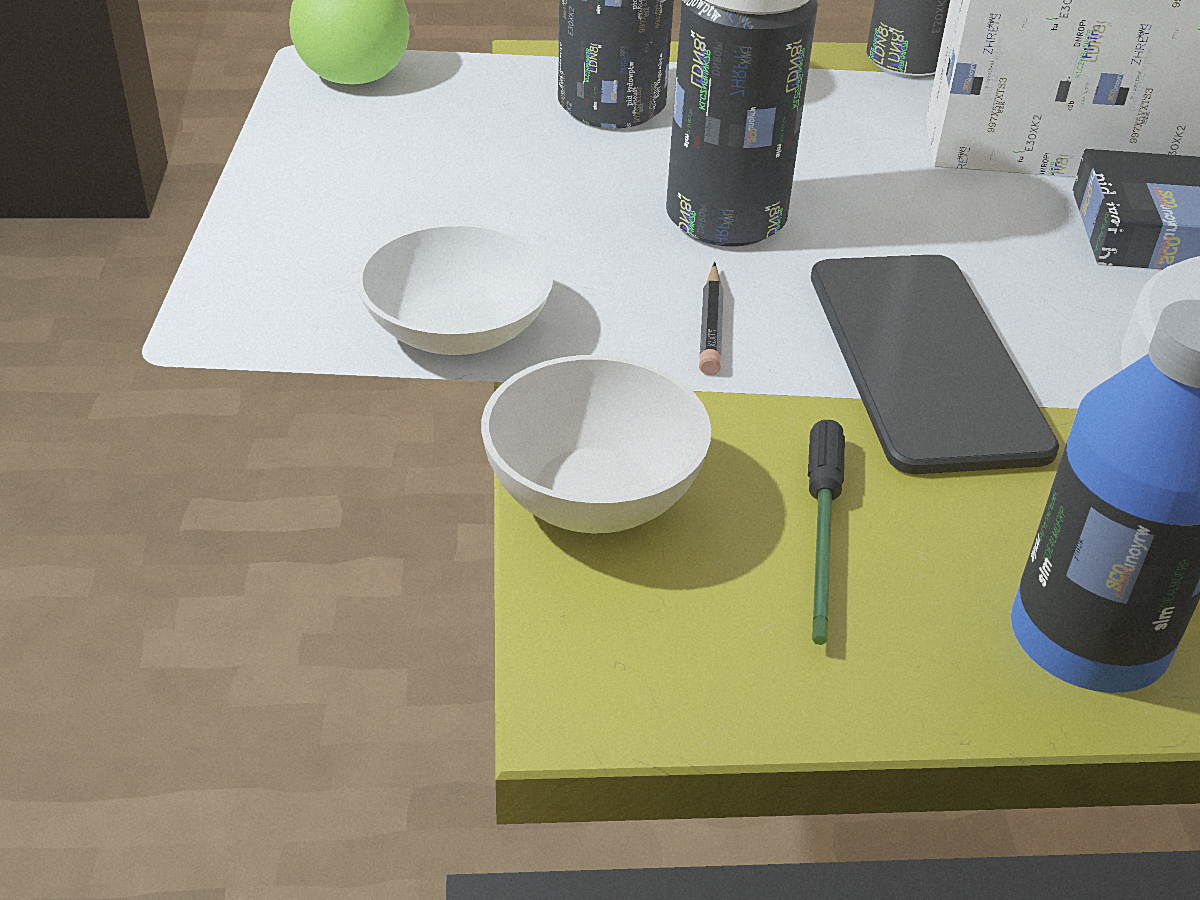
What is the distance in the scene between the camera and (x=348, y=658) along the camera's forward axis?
5.428ft

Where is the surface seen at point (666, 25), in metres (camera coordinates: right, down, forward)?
(0.037, -0.236, 0.786)

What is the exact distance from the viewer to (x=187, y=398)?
78.83 inches

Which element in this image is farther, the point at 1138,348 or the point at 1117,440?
the point at 1138,348

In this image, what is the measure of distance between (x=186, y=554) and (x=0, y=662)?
250 mm

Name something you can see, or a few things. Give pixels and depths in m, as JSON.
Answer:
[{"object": "bowl", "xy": [595, 441], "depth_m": 0.598}, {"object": "phone", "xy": [930, 366], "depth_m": 0.642}]

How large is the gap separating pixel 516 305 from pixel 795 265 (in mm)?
148

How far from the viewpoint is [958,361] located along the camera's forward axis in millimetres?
646

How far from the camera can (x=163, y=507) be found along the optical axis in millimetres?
1834

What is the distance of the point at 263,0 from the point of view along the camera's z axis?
3010mm

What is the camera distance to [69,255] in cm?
226.1

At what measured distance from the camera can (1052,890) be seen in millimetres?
322

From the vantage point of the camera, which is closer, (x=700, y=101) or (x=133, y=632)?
(x=700, y=101)

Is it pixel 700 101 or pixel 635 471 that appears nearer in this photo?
pixel 635 471

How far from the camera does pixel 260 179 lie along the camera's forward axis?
0.760 metres

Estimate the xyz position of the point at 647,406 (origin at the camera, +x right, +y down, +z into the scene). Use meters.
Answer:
(0.020, -0.018, 0.593)

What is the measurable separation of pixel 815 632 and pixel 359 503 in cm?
139.2

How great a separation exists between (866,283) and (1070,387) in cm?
10.9
